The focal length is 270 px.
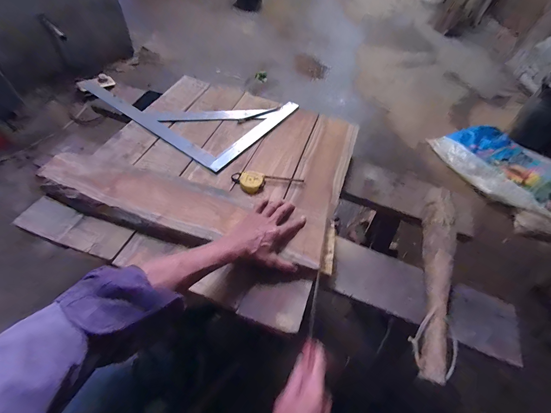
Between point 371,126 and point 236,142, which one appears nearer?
point 236,142

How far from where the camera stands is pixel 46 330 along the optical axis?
0.864 ft

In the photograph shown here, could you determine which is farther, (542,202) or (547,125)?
(547,125)

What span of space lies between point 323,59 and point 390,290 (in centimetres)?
217.7

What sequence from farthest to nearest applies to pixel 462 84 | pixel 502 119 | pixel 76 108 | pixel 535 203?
pixel 462 84 → pixel 502 119 → pixel 76 108 → pixel 535 203

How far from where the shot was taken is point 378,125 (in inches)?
69.26

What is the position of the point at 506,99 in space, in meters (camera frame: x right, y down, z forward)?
(1.675, -0.776, 1.941)

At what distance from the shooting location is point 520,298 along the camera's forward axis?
3.773 feet

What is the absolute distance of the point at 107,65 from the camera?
1618 millimetres

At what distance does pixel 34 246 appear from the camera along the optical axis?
1.08 m

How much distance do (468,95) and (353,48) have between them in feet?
3.17

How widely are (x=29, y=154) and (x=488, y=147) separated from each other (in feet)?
8.26

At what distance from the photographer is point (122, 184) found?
607 mm

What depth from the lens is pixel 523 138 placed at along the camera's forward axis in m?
1.64

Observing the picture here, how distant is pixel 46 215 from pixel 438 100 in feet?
7.50

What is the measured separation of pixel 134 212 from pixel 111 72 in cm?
152.8

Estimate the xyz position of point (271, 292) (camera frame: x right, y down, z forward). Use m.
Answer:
(-0.009, 0.171, 0.533)

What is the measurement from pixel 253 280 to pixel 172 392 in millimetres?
501

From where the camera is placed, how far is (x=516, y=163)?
150.5 centimetres

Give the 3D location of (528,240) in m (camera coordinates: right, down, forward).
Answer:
(1.168, 0.155, 1.235)

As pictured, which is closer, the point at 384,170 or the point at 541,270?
the point at 384,170

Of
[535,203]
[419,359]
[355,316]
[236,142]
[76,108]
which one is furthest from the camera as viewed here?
[76,108]

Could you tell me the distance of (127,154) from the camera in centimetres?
69.9
